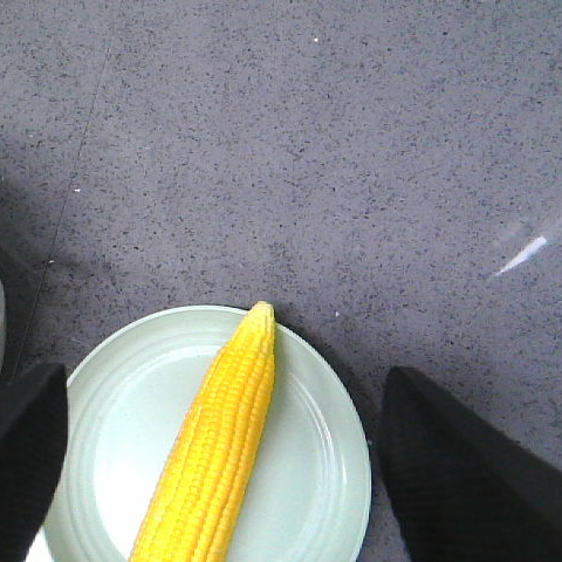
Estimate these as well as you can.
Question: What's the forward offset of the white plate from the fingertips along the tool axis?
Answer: 17.3 centimetres.

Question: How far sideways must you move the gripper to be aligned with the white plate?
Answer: 4.9 centimetres right.

